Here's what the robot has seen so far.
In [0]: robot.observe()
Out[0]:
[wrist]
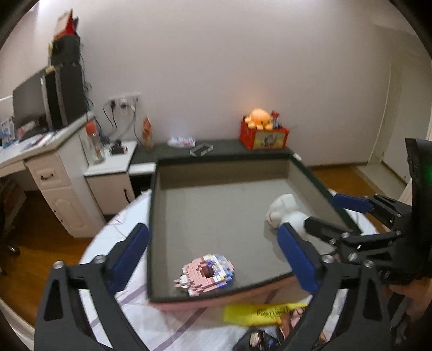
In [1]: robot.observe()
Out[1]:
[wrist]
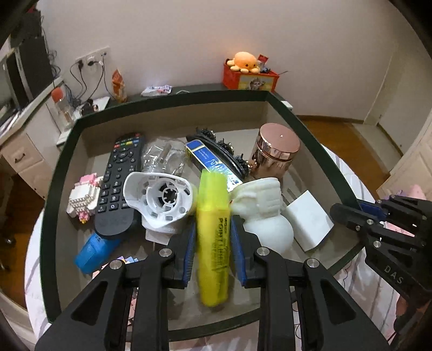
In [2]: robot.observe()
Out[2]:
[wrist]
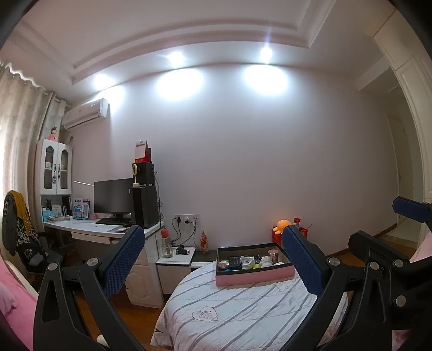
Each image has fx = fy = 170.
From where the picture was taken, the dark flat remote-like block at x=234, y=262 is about 608mm away.
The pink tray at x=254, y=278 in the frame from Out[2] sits 474mm from the camera.
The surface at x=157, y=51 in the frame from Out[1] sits 760mm from the camera.
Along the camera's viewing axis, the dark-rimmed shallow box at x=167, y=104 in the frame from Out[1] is 193mm out.
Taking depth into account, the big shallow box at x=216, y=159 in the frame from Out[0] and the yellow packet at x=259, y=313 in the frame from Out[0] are 259mm apart.
